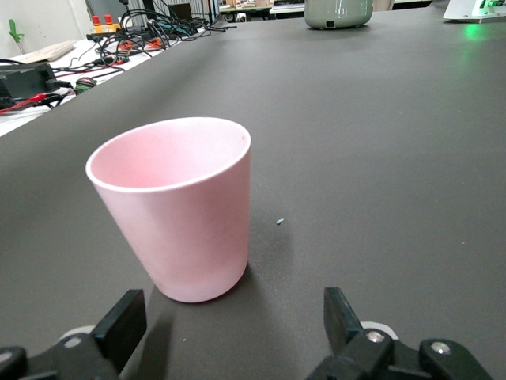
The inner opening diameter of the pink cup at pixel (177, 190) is 7 centimeters.
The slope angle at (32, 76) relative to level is 85 deg.
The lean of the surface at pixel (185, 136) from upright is 9 deg.
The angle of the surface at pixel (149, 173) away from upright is 11 deg.
